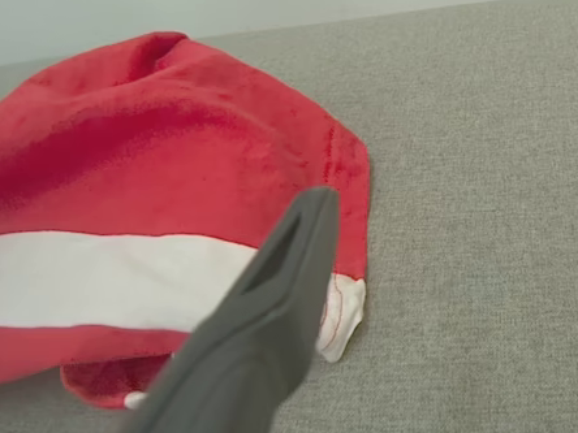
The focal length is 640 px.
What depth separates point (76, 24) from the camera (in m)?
0.767

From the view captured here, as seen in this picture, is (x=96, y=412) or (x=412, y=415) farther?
(x=96, y=412)

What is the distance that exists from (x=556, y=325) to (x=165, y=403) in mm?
162

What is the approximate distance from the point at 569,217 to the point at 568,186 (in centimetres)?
1.9

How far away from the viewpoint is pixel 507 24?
1.277ft

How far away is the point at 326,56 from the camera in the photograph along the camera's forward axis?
419 millimetres

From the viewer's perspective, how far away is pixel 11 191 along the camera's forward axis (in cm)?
28.2

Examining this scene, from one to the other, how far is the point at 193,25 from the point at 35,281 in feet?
1.699

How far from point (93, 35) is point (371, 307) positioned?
622 mm

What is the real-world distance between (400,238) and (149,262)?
0.091 metres

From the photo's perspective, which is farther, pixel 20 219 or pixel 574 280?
pixel 20 219

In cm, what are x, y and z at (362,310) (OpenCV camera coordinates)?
(2.6, 3.4, 23.5)

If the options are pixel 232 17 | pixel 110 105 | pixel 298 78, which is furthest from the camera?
pixel 232 17

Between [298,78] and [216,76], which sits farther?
[298,78]

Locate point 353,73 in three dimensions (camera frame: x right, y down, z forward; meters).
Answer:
(0.037, -0.086, 0.385)

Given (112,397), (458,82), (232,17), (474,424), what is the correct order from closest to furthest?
(474,424)
(112,397)
(458,82)
(232,17)

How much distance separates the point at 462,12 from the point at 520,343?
303mm

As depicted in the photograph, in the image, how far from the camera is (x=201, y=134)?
26.8 centimetres

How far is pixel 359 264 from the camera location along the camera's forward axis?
0.250 metres

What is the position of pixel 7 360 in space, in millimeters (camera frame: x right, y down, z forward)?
(-87, 46, 240)

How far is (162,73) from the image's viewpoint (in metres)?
0.282

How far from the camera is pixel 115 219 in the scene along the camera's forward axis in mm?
260

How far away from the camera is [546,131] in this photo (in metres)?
0.277
